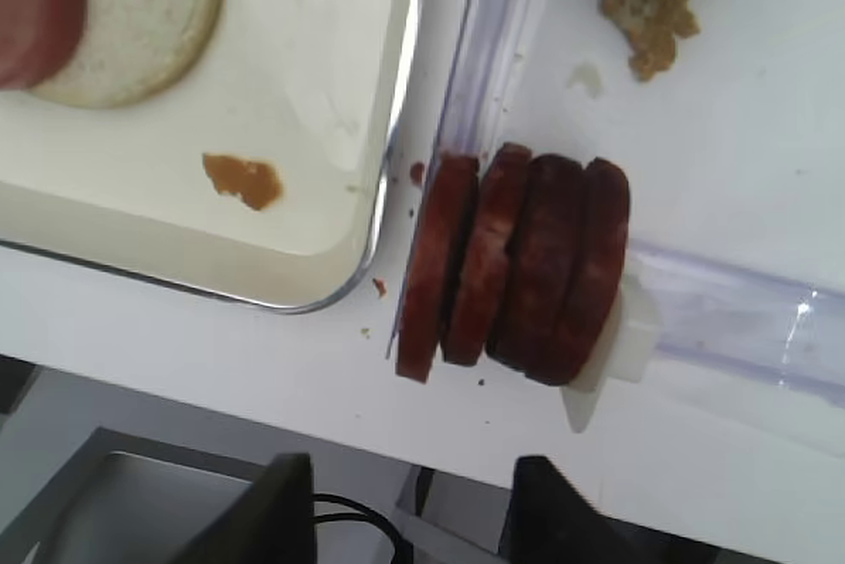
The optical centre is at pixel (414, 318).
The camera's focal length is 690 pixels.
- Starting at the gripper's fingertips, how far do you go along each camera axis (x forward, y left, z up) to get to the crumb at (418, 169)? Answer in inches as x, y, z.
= (3.7, -0.1, 3.1)
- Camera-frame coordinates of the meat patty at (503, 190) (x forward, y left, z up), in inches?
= (6.3, -0.8, 1.2)
